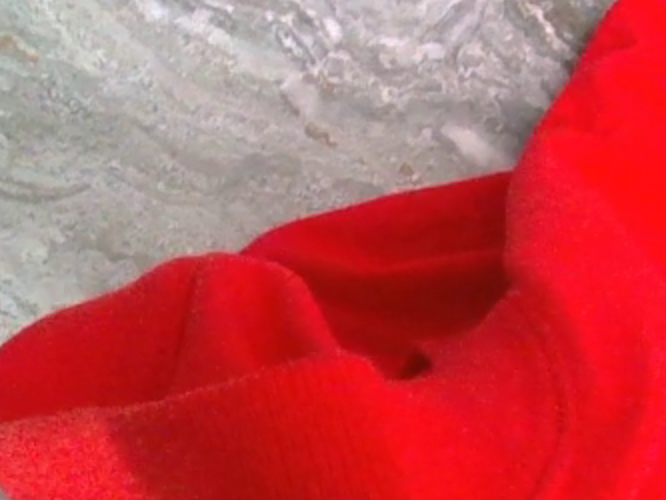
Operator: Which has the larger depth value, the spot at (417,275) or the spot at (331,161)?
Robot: That would be the spot at (331,161).
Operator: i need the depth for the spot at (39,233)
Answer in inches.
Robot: Estimated at 9.4 inches.
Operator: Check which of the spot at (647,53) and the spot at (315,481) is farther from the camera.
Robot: I'd go with the spot at (647,53).
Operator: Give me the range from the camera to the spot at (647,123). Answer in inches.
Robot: The spot at (647,123) sits about 10.8 inches away.
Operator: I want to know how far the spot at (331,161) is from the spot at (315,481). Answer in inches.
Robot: Looks like 8.4 inches.
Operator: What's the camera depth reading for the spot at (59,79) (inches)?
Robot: Somewhere near 10.2 inches.
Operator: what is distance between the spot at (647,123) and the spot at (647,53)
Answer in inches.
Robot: My estimate is 1.5 inches.
